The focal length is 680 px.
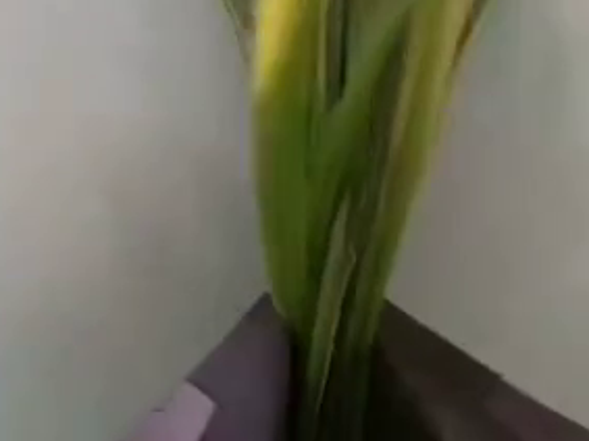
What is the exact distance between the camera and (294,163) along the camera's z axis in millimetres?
93

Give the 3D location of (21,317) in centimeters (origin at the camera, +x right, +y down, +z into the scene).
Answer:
(-4.2, 1.5, 10.3)

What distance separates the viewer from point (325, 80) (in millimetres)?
93

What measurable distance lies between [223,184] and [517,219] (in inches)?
1.87

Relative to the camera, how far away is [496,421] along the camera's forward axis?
0.07 m

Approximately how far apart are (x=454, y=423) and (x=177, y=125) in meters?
0.07

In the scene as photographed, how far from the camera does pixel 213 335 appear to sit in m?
0.10

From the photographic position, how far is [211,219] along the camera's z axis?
10.7 centimetres

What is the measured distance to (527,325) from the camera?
0.11 metres

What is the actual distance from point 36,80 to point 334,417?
0.07 meters

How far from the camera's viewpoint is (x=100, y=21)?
0.11m

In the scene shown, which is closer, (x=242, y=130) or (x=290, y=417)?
(x=290, y=417)

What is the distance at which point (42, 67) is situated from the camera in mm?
109

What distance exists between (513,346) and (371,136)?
4.1 cm

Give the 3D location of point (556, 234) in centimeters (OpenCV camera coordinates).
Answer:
(4.2, 0.2, 11.0)

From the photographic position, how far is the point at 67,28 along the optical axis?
111 mm

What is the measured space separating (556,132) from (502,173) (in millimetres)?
12

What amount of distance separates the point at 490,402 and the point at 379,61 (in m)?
0.05

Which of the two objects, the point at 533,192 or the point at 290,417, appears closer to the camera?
the point at 290,417

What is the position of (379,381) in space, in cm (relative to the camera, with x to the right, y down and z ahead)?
(1.0, 2.0, 8.4)
